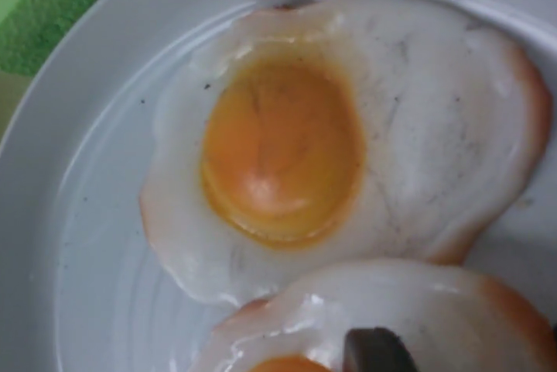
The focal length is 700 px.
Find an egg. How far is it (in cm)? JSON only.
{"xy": [351, 117], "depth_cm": 14.3}
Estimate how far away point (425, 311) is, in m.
0.128
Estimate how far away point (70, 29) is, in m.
0.175
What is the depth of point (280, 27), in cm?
15.2
